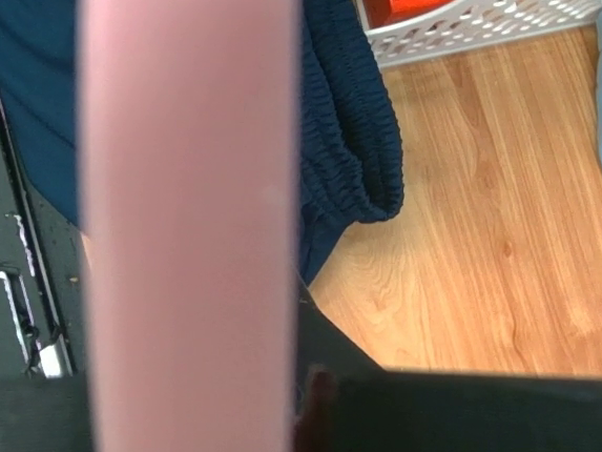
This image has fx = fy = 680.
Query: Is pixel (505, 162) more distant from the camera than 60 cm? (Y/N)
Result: N.
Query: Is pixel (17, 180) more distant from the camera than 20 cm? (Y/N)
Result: Y.
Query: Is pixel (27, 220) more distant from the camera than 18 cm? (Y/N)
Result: Y.
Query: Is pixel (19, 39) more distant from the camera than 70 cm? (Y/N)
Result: N.
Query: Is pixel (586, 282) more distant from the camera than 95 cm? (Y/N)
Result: N.
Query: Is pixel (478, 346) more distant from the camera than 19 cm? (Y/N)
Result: Y.
